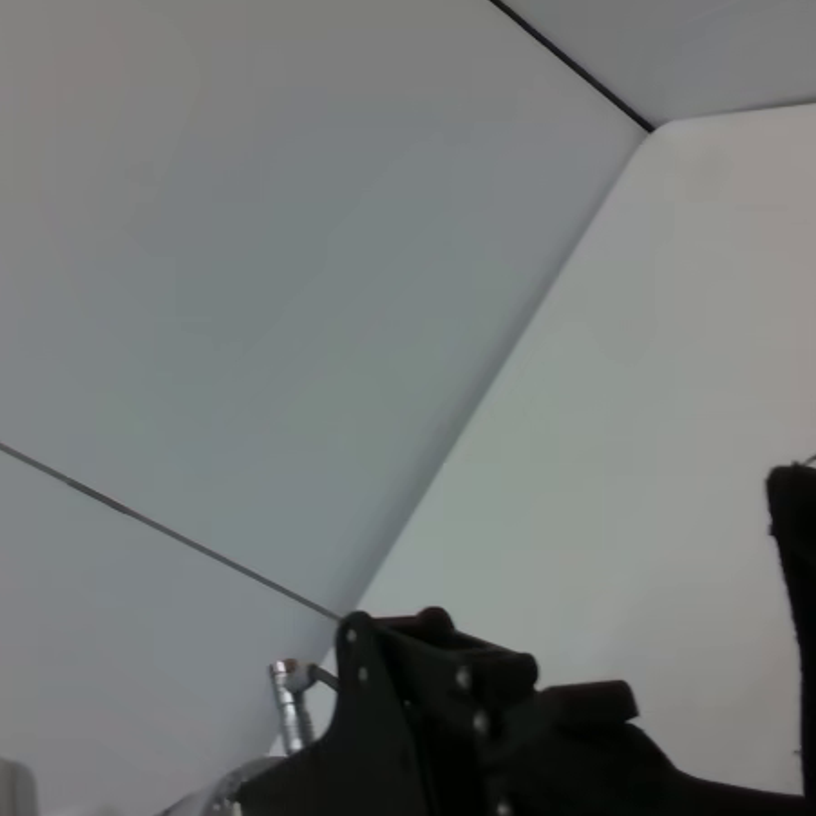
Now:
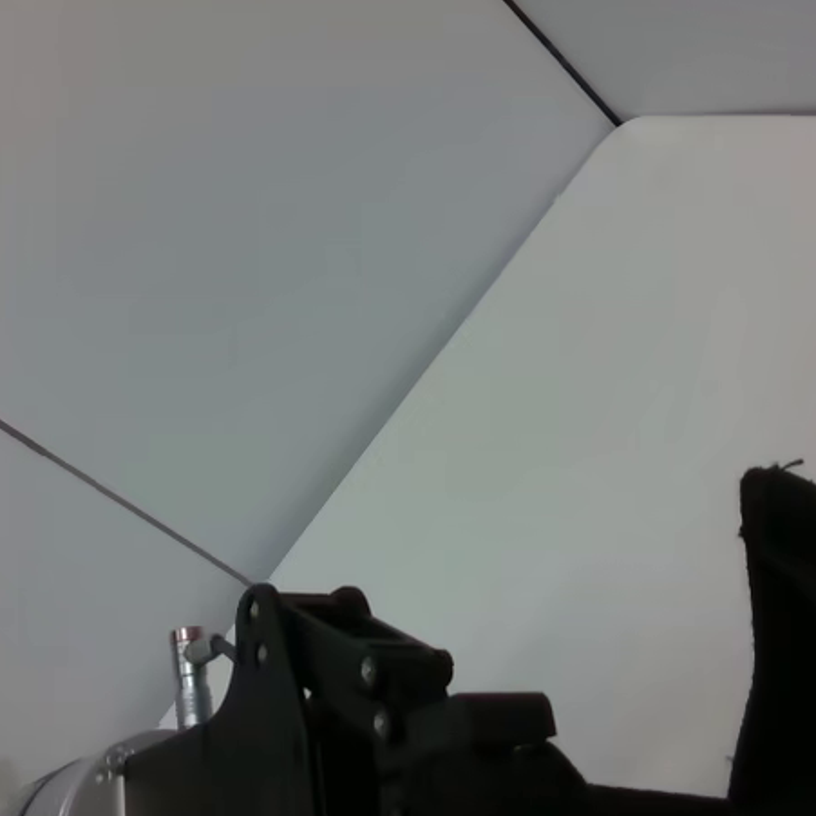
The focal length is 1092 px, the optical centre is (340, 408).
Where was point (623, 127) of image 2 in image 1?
[655, 133]
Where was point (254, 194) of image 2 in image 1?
[300, 243]
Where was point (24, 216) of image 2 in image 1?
[87, 290]
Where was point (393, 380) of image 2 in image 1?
[455, 406]
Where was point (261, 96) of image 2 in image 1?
[297, 150]
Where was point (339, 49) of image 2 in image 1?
[367, 95]
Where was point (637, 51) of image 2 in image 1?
[658, 60]
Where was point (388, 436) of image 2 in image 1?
[455, 461]
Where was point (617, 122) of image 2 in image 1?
[650, 128]
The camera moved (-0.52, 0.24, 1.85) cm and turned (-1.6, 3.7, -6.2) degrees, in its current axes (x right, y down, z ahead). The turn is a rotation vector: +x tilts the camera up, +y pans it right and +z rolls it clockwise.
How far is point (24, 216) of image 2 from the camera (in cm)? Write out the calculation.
Match in image 1: (87, 290)
Lens distortion: small
Without the rotation = (87, 290) rotated by (1.6, -3.7, 6.2) degrees = (27, 226)
Disparity in y = 226 - 216 = 10 px
Pixels from centre = 226 - 408 = -182 px
Depth = (focal length · move down - pixels from centre · move ahead) / disparity = (1092 · 0.24 - (-182) · 1.85) / 10 = (262.08 - (-336.7)) / 10 = 598.78 / 10 = 59.9 cm
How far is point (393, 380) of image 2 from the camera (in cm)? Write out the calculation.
Match in image 1: (455, 406)
Lens distortion: small
Without the rotation = (455, 406) rotated by (1.6, -3.7, 6.2) degrees = (385, 384)
Disparity in x = 385 - 393 = -8 px, too small to triangulate
Depth by eye ≈ 74.5 cm
